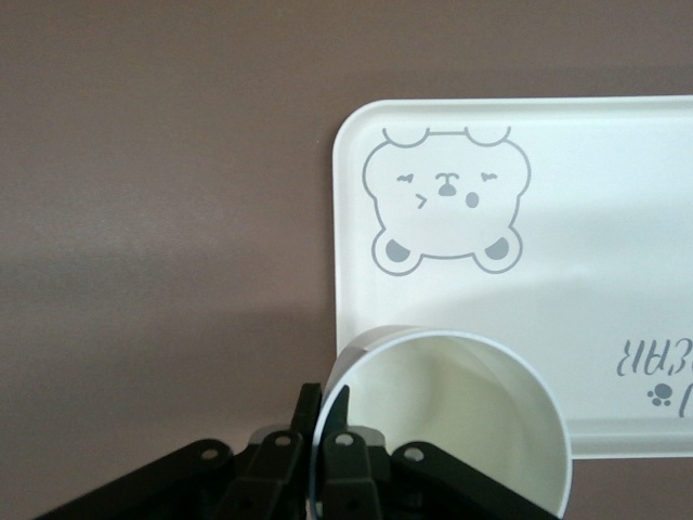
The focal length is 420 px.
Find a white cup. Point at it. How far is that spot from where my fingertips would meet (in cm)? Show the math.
Where the fingertips would meet: at (323, 423), depth: about 16.4 cm
White cup: at (448, 389), depth: about 19.6 cm
Forward = object depth - fingertip depth = 19.6 - 16.4 = 3.2 cm
Right of the fingertips: about 5.7 cm
Down from the fingertips: about -0.4 cm
Distance = sqrt(forward^2 + right^2 + down^2) = sqrt(3.2^2 + 5.7^2 + (-0.4)^2) = 6.5 cm
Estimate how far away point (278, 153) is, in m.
0.258
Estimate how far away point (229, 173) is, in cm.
25.9
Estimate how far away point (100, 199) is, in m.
0.260
